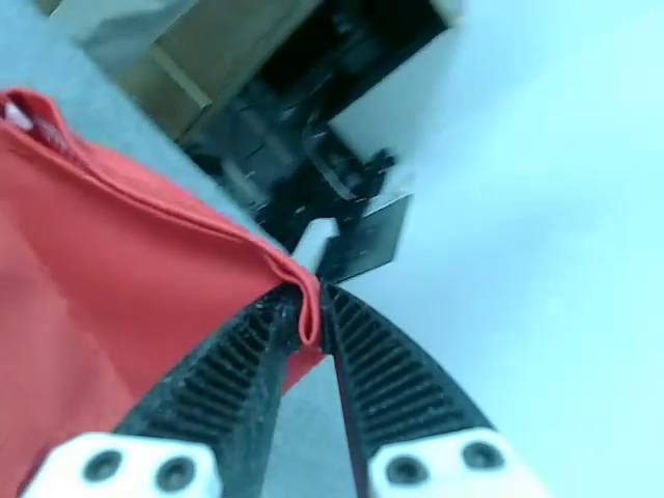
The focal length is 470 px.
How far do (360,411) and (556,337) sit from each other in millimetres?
793

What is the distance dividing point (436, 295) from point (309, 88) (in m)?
1.156

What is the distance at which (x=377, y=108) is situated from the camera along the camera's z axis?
6.254 feet

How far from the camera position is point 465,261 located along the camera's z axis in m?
1.078

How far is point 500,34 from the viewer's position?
5.289ft

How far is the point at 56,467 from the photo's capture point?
0.072 m

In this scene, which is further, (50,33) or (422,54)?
(422,54)

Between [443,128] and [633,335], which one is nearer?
[633,335]

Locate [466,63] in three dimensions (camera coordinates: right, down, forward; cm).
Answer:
(49.5, -63.1, 167.1)

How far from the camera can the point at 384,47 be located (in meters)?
1.735

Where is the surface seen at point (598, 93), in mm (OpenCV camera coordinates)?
(663, -362, 1153)

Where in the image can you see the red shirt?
(93, 271)

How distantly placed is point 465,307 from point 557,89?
729 mm

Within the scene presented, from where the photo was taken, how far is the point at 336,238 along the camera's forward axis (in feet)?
5.245

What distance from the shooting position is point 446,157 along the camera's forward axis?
4.898 feet

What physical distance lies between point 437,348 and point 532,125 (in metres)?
0.706

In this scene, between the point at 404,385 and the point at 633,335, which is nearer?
the point at 404,385

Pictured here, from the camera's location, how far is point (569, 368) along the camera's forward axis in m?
0.731
